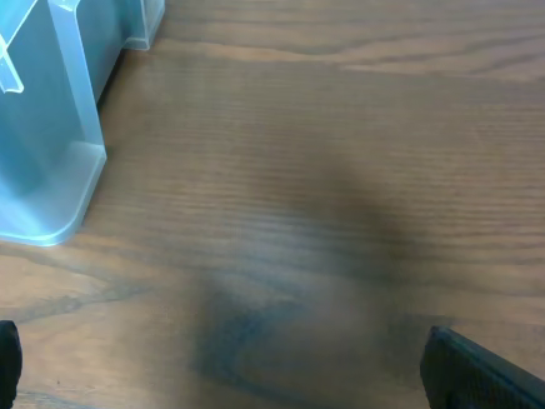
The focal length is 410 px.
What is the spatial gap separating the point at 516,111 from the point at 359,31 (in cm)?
12.6

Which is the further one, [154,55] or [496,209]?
[154,55]

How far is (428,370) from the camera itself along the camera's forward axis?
9.9cm

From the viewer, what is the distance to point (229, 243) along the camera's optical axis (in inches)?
8.89

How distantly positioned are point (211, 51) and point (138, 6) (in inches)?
2.41

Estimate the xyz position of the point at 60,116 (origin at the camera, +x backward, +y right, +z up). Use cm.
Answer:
(-19.3, -10.7, 4.4)

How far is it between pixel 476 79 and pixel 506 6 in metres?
0.10

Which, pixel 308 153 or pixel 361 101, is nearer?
pixel 308 153

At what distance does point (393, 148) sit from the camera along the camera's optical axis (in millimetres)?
272

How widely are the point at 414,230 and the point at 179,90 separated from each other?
17.9cm

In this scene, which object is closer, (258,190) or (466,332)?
(466,332)

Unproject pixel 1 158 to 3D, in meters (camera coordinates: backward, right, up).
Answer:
(-0.151, -0.109, 0.019)

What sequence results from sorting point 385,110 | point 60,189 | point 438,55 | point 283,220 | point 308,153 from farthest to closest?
1. point 438,55
2. point 385,110
3. point 308,153
4. point 283,220
5. point 60,189

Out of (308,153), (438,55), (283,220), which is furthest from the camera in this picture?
(438,55)

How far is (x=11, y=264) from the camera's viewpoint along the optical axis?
205 millimetres

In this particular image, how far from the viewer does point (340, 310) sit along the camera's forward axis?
0.21m

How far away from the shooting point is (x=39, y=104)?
17.1 centimetres

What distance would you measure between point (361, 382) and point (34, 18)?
8.44 inches

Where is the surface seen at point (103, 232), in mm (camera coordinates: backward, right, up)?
(-221, -96, -16)

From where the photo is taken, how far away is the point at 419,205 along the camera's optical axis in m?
0.25

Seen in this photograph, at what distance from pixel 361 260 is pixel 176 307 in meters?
0.10

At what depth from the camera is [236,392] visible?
187mm

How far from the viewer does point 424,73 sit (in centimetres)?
31.2
